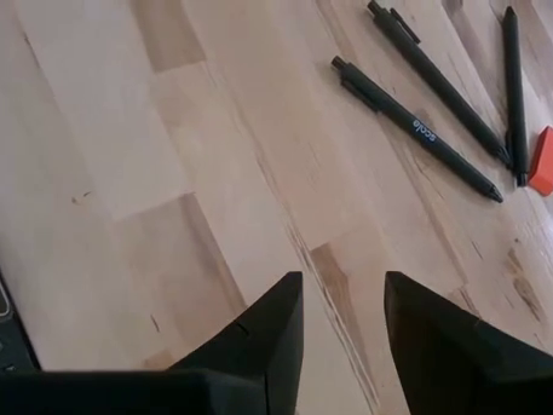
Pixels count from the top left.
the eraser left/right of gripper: right
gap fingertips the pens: 7 inches
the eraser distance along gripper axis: 7 inches
